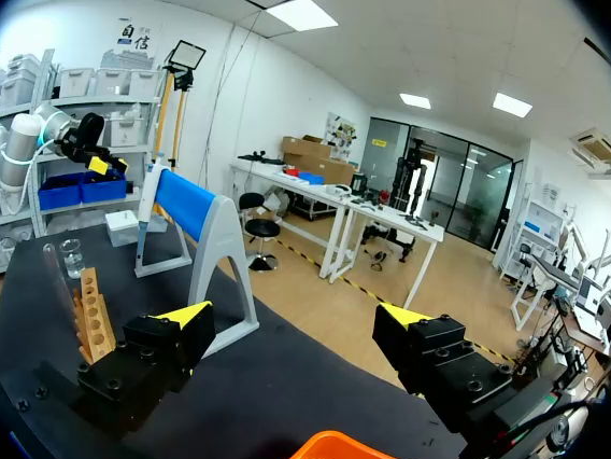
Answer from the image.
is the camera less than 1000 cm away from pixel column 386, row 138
yes
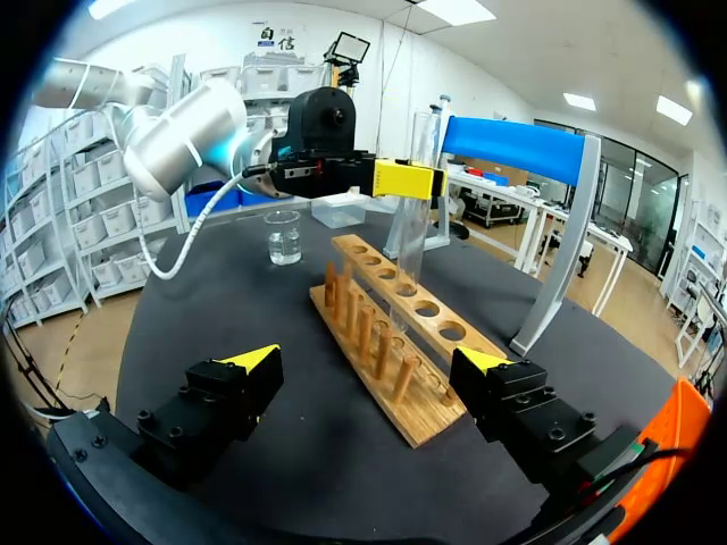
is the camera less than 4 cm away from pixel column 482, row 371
no
